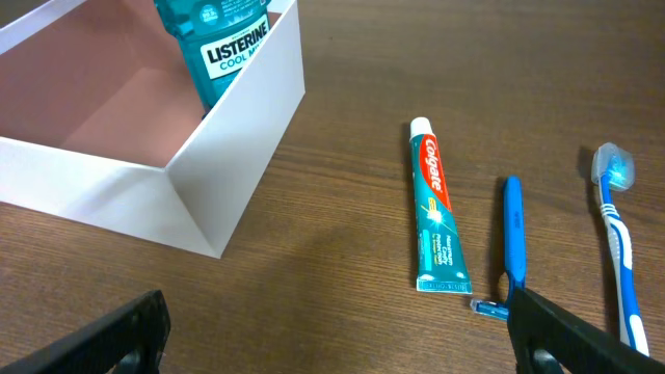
The gap between the jaw tips and the blue razor at (493, 310) is about 5.7 inches.
To face the blue-and-white handle at (631, 327) head-on, the arm should shift in its camera frame down.
The toothpaste tube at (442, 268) lies ahead of the gripper tips, along the gripper axis, by 3.9 inches.
